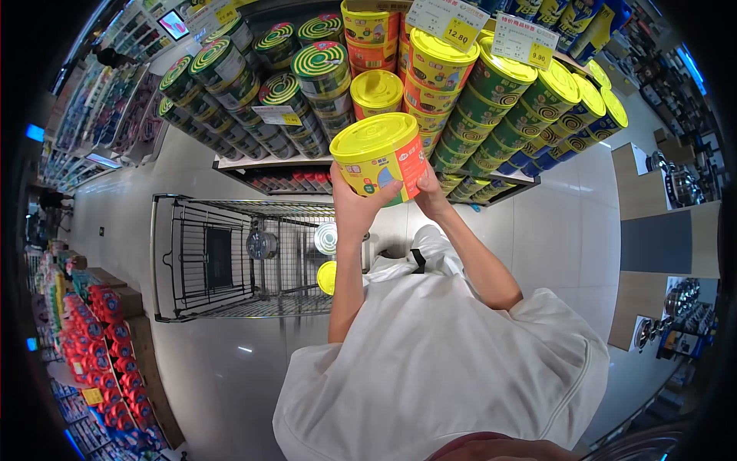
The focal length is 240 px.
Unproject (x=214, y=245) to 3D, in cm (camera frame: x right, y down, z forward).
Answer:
(-70.3, 2.2, 86.3)

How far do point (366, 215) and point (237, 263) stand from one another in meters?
0.948

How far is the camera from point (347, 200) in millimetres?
348

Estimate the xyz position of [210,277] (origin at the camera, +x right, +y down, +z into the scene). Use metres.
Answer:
(-0.714, 0.160, 0.833)

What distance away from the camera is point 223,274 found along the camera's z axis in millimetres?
898

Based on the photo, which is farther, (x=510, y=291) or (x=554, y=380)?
(x=510, y=291)

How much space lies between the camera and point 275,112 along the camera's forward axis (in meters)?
0.563

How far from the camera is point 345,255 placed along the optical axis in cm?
36.3

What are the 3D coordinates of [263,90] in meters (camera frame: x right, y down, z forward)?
(-0.325, -0.437, 0.530)

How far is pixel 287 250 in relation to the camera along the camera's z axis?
1.671 metres

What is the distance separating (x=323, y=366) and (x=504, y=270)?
1.171ft

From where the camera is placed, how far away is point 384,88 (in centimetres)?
51.8

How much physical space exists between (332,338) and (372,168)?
31.5 centimetres

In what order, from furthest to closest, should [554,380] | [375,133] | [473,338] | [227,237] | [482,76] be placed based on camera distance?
[227,237], [482,76], [375,133], [473,338], [554,380]

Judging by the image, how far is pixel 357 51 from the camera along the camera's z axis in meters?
0.463

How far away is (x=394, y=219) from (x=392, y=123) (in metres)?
1.269

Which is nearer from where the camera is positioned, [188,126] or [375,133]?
[375,133]

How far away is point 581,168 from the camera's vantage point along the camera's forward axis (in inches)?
68.13

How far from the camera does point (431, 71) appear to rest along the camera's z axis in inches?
14.30

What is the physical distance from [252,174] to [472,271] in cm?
127.7

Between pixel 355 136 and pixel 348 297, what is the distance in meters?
0.261

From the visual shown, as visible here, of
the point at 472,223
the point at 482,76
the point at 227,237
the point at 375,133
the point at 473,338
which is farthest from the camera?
the point at 472,223
